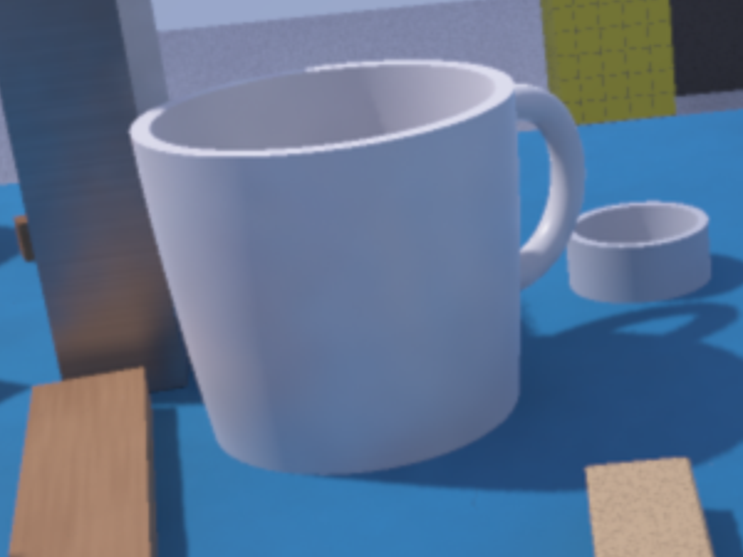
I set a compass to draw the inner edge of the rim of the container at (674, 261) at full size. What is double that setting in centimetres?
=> 4 centimeters
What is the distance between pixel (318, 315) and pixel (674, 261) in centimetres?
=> 14 centimeters
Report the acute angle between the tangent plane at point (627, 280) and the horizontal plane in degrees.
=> 90°
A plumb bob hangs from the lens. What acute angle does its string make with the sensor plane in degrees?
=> 19°
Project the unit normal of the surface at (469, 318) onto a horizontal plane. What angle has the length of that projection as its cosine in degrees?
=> 6°
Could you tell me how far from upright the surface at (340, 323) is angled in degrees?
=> 5°
